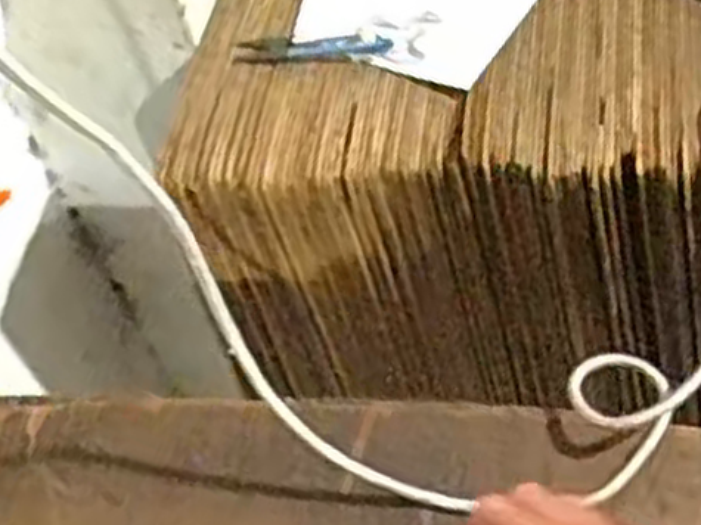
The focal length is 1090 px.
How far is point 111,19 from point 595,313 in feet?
1.462

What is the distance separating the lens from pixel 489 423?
68.1 centimetres

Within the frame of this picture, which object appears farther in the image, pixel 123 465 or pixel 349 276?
pixel 349 276

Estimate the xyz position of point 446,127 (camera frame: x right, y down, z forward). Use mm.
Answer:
(69, -97, 779)

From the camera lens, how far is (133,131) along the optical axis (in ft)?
3.057

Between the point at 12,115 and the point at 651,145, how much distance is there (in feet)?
1.765

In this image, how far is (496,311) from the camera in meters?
0.911

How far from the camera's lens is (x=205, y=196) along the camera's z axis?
80.7 centimetres

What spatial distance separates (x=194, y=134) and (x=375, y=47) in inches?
5.75

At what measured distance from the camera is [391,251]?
850 millimetres

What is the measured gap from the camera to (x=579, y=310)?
906 mm

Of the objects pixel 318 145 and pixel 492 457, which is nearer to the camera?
pixel 492 457

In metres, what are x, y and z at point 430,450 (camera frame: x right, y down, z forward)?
(0.050, 0.114, 0.681)

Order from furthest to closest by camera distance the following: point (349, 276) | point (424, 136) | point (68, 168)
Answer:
point (68, 168) > point (349, 276) > point (424, 136)

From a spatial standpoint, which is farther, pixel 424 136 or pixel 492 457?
pixel 424 136

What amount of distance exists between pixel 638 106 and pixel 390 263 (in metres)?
0.229

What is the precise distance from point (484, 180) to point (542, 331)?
0.671 ft

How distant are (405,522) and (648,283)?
295 millimetres

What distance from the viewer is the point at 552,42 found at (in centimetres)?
82.4

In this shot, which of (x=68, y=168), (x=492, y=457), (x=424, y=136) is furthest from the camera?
(x=68, y=168)

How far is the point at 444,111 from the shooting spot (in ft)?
2.585

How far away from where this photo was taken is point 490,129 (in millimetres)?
785

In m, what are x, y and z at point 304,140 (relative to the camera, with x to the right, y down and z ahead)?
(-0.031, -0.088, 0.797)
